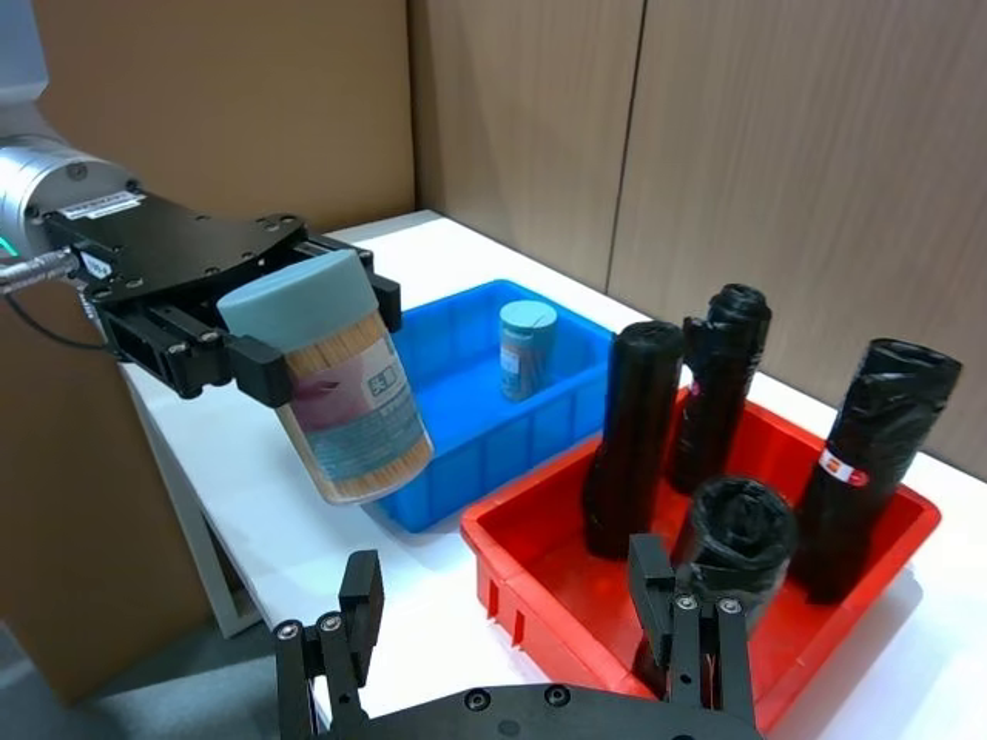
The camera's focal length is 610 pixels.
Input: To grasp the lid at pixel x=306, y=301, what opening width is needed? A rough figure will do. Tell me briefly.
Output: A gripper closing on the lid at pixel x=306, y=301 needs an opening of about 3 centimetres.
